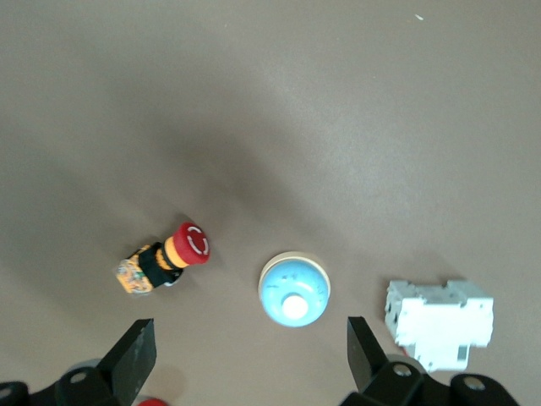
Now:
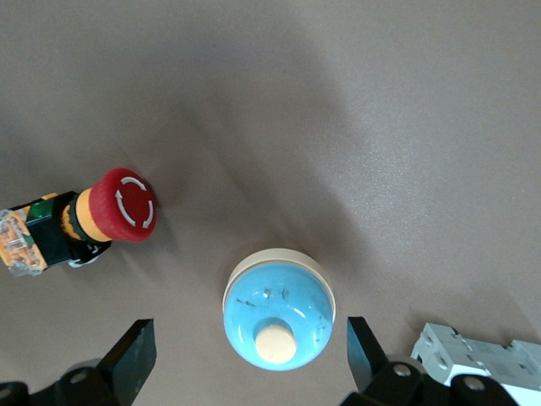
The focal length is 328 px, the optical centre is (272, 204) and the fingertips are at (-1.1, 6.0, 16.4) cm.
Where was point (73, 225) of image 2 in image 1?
[166, 260]
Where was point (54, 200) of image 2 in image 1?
[151, 248]
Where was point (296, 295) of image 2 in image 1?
[302, 276]
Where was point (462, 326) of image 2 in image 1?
[412, 277]
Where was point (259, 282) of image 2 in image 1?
[279, 273]
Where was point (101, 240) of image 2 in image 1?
[182, 266]
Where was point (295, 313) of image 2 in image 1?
[303, 286]
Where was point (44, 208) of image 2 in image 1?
[146, 254]
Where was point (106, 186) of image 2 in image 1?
[181, 234]
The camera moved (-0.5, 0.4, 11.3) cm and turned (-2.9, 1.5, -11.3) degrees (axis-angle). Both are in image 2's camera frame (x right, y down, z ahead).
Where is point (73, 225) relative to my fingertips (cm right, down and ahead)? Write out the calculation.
In image 1: (166, 260)
Lens distortion: small
With the camera's turn undone = (166, 260) rotated by (2.9, -1.5, 11.3) degrees = (150, 221)
Shift in x = 150 − 73 = 77 px
Pixels from centre = 150 − 272 = -122 px
Depth = (focal length × move right − pixels from centre × move ahead) / shift = (328 × (-0.5) − (-122) × 11.3) / 77 = (-164 − (-1378.6)) / 77 = 1214.6 / 77 = 15.8 cm
Right of the camera = (x − centre x) × depth / focal length = (73 − 272) × 15.8 / 328 = -9.6 cm
Down from the camera = (y − centre y) × depth / focal length = (225 − 204) × 15.8 / 328 = 1.0 cm
From the fingertips = (right, down, depth) − fingertips = (-9.6, 1.0, 15.8) − (-1.1, 6.0, 16.4) = (-8.5, -5.0, -0.6) cm
Between the fingers? no
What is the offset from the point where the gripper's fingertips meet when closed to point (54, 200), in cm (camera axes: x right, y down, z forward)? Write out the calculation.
In image 1: (151, 248)
Lens distortion: small
With the camera's turn undone = (151, 248) rotated by (2.9, -1.5, 11.3) degrees = (137, 206)
Shift in x = 137 − 54 = 83 px
Pixels from centre = 137 − 272 = -135 px
Depth = (focal length × move right − pixels from centre × move ahead) / shift = (328 × (-0.5) − (-135) × 11.3) / 83 = (-164 − (-1525.5)) / 83 = 1361.5 / 83 = 16.4 cm
Right of the camera = (x − centre x) × depth / focal length = (54 − 272) × 16.4 / 328 = -10.9 cm
Down from the camera = (y − centre y) × depth / focal length = (200 − 204) × 16.4 / 328 = -0.2 cm
From the fingertips = (right, down, depth) − fingertips = (-10.9, -0.2, 16.4) − (-1.1, 6.0, 16.4) = (-9.8, -6.2, 0.0) cm
Between the fingers? no
